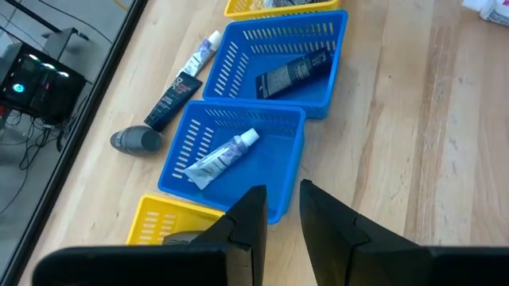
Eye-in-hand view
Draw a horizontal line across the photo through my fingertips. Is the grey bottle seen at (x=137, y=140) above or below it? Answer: above
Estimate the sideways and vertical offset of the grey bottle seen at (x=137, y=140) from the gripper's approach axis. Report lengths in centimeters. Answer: 17.7 centimeters to the left / 5.9 centimeters down
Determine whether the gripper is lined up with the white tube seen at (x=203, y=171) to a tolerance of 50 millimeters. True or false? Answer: false
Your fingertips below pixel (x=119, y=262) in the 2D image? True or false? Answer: false
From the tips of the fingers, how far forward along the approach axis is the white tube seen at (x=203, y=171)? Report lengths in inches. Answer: approx. 7.4 inches
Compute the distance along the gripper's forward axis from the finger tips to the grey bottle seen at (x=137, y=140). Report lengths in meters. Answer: approx. 0.241 meters
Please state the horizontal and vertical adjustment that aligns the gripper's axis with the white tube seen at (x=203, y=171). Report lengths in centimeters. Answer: 7.5 centimeters to the left / 8.1 centimeters down
